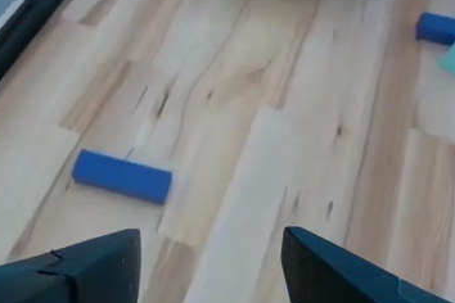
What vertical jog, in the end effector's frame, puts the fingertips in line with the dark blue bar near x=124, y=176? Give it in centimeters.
You'd move 5.6 cm down.

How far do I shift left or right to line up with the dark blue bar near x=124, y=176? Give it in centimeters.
Around 4.9 cm to the left.

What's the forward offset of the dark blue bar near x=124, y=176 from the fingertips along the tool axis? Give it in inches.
Around 8.2 in to go.

